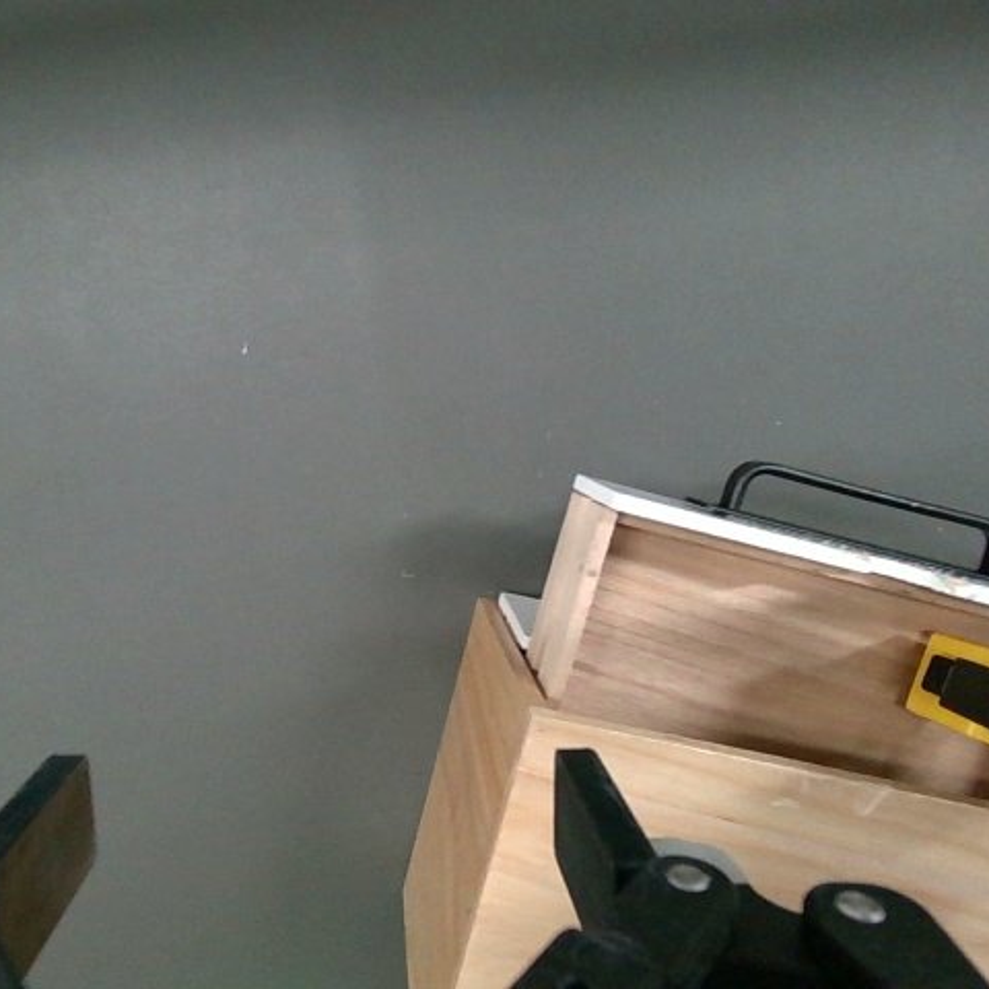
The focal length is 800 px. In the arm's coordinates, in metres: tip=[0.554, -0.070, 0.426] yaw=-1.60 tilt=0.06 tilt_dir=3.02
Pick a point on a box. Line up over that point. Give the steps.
Box: pixel (495, 866)
Going straight down, the gripper lands at: (367, 503)
Gap right in the picture ≈ 0.068 m
Gap up in the picture ≈ -0.165 m
Picture right, in the arm's axes = (cos(yaw), sin(yaw)) = (cos(-1.60), sin(-1.60)) = (-0.029, -1.000)
Picture up, in the arm's axes = (-sin(yaw), cos(yaw)) = (1.000, -0.029)
Move = gap right * picture right + gap up * picture up = 0.068 * (-0.029, -1.000) + (-0.165) * (1.000, -0.029) = (-0.167, -0.063) m
Target = tip + move = (0.554, -0.070) + (-0.167, -0.063) = (0.387, -0.133) m
Length of the move = sqrt((-0.167)^2 + (-0.063)^2) = 0.178 m
Already lined up (within 0.02 m)? 0.178 >= 0.02, so no
